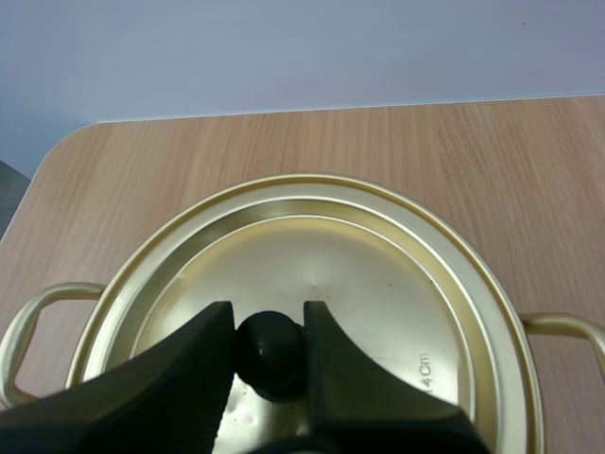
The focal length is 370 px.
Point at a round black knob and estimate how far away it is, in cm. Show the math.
Pixel: (271, 355)
Opposite edges: (270, 311), (270, 401)
Span in the image = 401 - 311 = 90 px
Real span ≈ 2.8 cm
Depth = focal length · real span / span in the image = 370 · 2.8 / 90 = 11.5 cm
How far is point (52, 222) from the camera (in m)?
0.253
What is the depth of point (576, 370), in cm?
17.1
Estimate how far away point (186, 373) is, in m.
0.082
